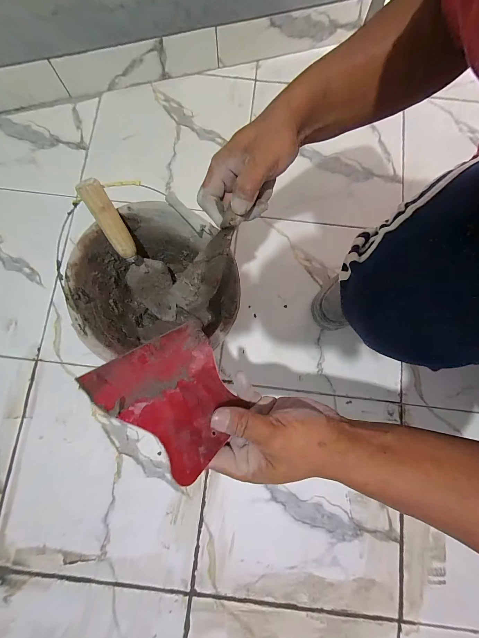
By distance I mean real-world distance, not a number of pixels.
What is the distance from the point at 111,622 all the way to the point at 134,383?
0.61 metres

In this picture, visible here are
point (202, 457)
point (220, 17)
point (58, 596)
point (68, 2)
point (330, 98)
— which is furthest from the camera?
point (220, 17)

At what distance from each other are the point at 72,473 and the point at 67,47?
96.1 cm

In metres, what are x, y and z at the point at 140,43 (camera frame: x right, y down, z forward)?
(-0.239, -0.668, 0.650)

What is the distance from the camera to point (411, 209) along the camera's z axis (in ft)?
0.79

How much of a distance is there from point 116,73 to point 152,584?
1.18m

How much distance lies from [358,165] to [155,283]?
1.880ft

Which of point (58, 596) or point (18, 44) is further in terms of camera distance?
point (18, 44)

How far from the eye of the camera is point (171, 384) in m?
0.23

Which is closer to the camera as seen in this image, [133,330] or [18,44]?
[133,330]

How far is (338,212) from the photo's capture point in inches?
25.95

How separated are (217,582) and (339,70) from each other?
813 millimetres

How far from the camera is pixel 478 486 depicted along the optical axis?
0.20 m

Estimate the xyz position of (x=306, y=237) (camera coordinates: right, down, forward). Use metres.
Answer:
(0.162, -0.198, 0.652)

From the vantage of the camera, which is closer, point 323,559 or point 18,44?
point 323,559

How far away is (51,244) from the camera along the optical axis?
2.075 feet

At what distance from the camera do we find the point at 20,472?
0.55 meters

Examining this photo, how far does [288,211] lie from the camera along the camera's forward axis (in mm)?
660

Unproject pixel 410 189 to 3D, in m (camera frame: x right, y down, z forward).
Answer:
(0.424, -0.320, 0.667)

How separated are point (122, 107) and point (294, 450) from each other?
884 millimetres

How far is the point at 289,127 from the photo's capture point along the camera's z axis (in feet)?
0.88

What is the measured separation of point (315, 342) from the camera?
60.9cm

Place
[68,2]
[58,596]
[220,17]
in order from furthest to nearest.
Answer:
[220,17]
[68,2]
[58,596]
